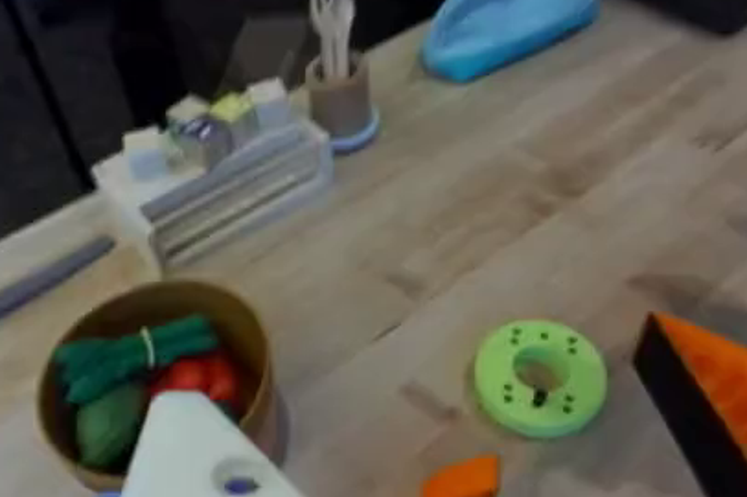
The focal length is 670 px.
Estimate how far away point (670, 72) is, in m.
0.696
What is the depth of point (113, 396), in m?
0.400
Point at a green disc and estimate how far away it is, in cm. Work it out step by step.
Position in the image: (538, 361)
Endpoints: (475, 379), (606, 379)
Size in the image = 606 - 475 = 131 px
Actual size: about 8.7 cm
Distance = focal length * actual size / size in the image = 670 * 8.7 / 131 = 44.5 cm
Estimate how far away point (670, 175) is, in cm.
59.8
